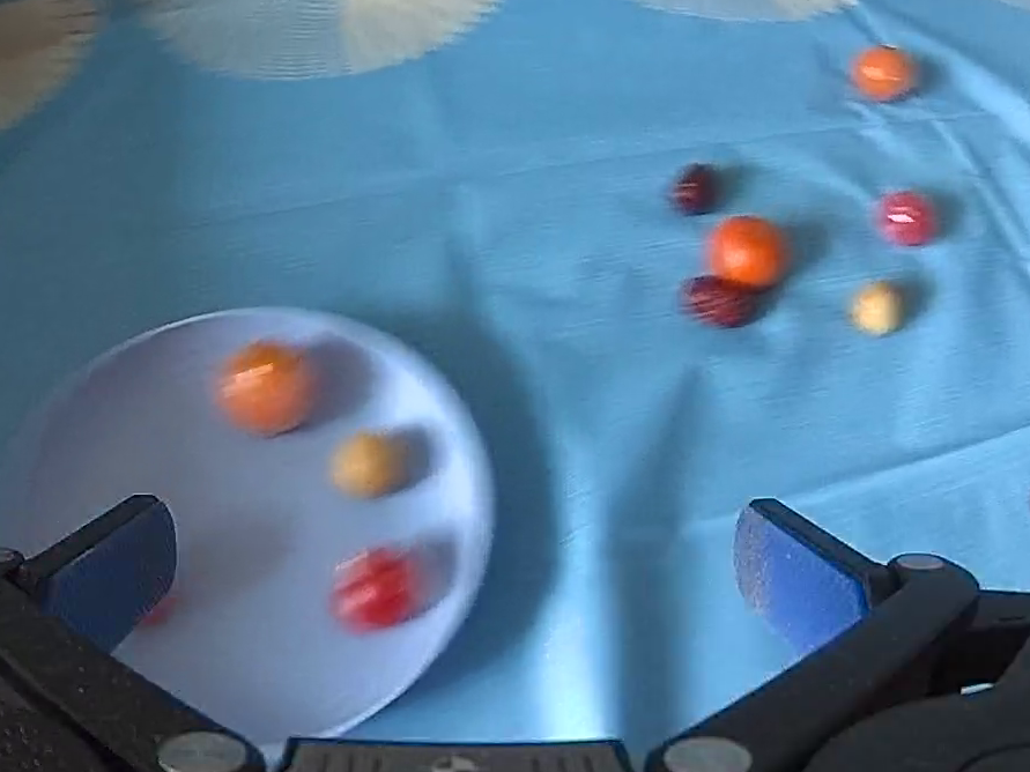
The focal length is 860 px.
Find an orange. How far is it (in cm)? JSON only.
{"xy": [264, 388], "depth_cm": 32.9}
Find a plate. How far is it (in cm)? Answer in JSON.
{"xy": [251, 644], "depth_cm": 28.5}
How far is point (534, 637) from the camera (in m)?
0.287
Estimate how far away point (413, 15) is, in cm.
53.4
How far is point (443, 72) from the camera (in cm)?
49.8
